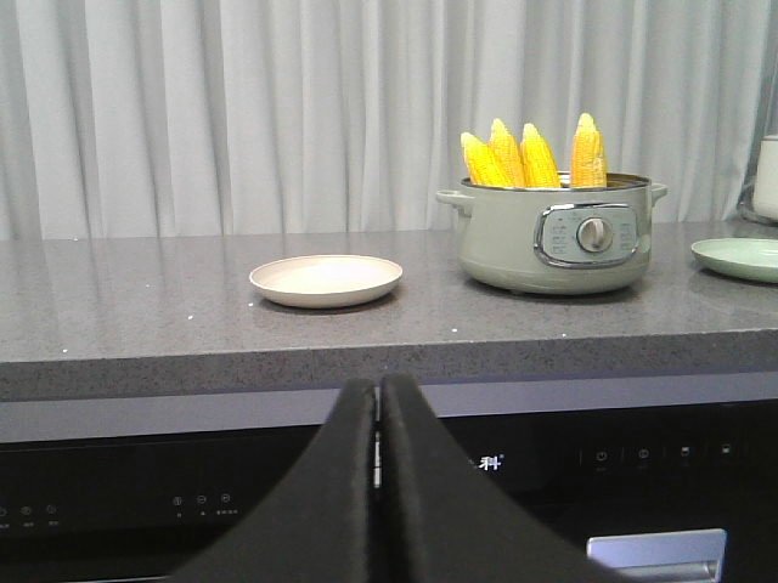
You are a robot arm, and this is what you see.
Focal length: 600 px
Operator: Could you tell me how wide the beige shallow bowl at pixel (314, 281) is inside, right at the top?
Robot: 18.3 cm
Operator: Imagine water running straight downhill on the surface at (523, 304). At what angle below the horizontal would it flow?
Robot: 0 degrees
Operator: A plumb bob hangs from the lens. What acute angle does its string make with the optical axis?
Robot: 73 degrees
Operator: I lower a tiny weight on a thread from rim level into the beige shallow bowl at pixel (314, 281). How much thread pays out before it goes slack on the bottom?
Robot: 2.1 cm
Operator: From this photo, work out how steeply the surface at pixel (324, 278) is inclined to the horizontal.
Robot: 5 degrees
